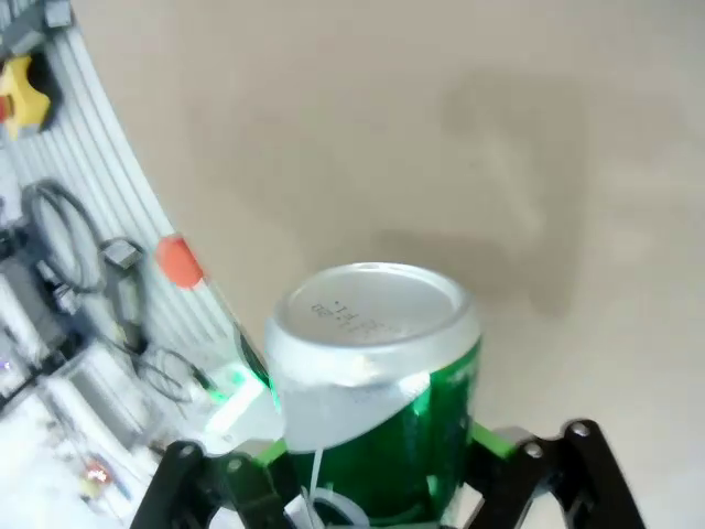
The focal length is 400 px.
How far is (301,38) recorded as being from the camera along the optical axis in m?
0.118

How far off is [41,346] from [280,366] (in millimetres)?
713

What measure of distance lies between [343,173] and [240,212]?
5.4cm

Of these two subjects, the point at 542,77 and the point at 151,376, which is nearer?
the point at 542,77

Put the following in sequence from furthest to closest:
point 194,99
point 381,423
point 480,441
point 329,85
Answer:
point 194,99
point 329,85
point 480,441
point 381,423

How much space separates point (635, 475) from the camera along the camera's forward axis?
0.156m

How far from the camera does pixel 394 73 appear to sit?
0.114m

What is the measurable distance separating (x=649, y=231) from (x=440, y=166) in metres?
0.076

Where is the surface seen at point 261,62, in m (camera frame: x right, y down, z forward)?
(-0.032, -0.076, 0.128)

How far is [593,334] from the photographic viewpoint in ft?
0.433

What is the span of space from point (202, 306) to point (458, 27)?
38.8 cm

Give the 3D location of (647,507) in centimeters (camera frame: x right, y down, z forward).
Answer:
(18.5, 14.7, 16.4)

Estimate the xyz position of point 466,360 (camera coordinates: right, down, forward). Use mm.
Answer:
(26, 20, 83)

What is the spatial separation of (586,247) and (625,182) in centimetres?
2.6

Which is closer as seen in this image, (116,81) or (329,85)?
(329,85)

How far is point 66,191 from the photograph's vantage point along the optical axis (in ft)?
1.398

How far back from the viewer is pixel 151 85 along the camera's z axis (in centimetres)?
15.0

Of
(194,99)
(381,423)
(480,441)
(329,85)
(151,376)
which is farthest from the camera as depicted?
(151,376)

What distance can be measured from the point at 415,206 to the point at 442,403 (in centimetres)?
7.6

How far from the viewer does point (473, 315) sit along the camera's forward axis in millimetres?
89

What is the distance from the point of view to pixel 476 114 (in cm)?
11.1

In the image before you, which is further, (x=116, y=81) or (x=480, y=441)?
(x=116, y=81)

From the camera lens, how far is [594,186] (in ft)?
0.352
